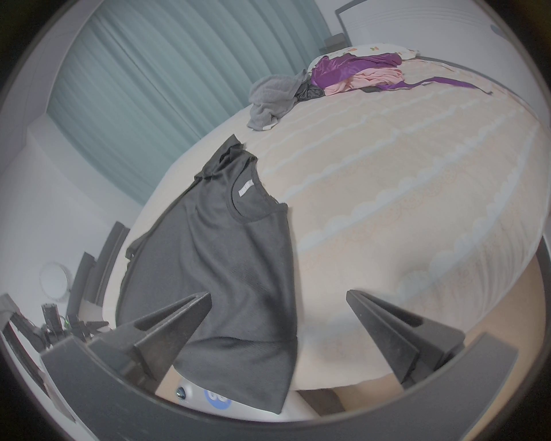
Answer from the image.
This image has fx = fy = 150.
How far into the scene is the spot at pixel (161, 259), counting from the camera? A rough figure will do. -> 27cm, roughly.
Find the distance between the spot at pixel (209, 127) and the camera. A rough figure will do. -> Roughly 134cm.
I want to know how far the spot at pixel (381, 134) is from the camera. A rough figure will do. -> Its depth is about 17cm.
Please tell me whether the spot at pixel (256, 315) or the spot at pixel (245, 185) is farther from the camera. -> My answer is the spot at pixel (245, 185).
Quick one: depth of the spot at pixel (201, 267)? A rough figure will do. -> 19cm from the camera.
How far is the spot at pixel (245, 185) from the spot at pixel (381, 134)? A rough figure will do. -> Roughly 23cm.
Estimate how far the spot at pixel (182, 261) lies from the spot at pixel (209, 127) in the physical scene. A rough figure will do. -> Close to 164cm.
